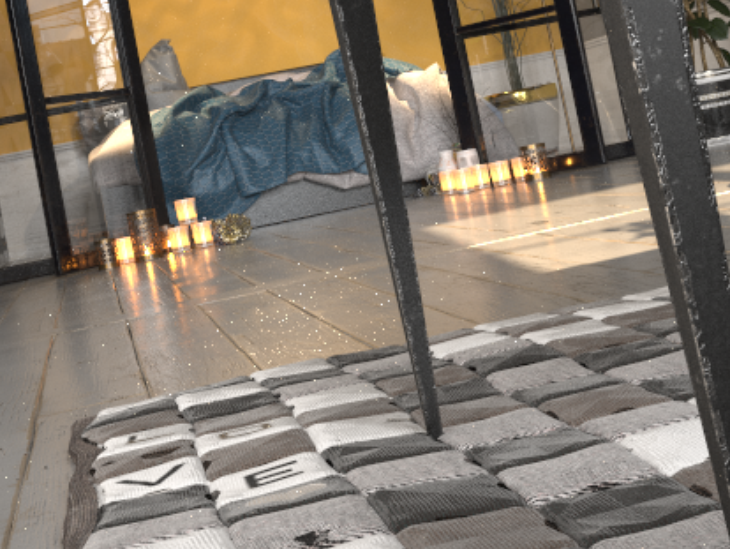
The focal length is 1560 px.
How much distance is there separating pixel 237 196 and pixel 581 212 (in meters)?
3.00

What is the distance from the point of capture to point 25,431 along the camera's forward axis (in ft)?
6.78

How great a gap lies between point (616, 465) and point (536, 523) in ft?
0.41

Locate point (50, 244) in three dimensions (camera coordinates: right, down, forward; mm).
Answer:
(-1162, -113, 5802)

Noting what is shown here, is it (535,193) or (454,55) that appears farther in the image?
(454,55)

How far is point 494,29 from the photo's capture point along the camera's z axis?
20.8ft

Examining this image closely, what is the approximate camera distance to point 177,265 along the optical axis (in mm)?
5143

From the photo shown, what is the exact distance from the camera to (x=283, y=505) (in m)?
1.22

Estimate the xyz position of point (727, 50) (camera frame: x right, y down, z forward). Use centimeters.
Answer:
(157, -97, 670)

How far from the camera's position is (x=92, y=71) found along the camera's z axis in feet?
19.8

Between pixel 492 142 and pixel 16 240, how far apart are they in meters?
1.96

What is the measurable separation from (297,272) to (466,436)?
8.25 feet

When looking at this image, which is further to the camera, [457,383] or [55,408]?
[55,408]

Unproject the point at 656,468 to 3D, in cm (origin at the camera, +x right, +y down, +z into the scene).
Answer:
(21, 14, 116)

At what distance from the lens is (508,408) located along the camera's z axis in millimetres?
1463

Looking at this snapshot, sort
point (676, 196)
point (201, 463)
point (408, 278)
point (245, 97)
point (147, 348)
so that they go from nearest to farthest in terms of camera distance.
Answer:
point (676, 196)
point (408, 278)
point (201, 463)
point (147, 348)
point (245, 97)

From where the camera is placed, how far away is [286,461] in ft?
4.59

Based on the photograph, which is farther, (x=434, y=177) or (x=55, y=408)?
(x=434, y=177)

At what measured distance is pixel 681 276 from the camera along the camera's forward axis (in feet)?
2.31

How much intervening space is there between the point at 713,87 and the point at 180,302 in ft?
10.4

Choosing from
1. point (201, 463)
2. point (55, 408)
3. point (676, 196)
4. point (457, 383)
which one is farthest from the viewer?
point (55, 408)

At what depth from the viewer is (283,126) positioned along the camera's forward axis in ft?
22.4
